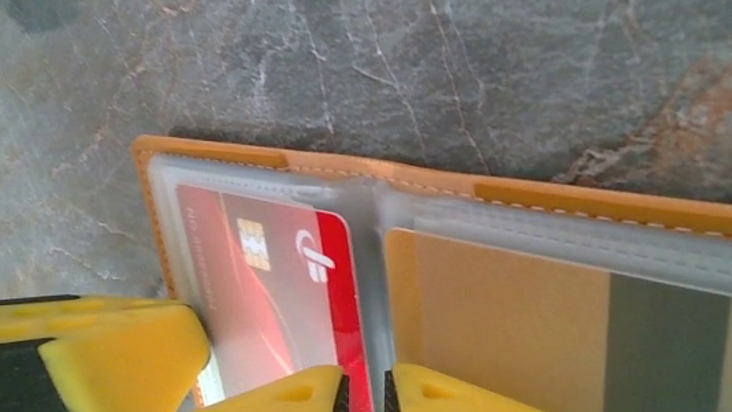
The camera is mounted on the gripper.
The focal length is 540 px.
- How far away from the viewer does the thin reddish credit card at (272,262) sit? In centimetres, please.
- 10.9 centimeters
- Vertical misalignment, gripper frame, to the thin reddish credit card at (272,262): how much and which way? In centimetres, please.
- up by 1.1 centimeters
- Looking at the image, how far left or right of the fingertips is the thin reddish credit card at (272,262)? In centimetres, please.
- left by 1.9 centimeters
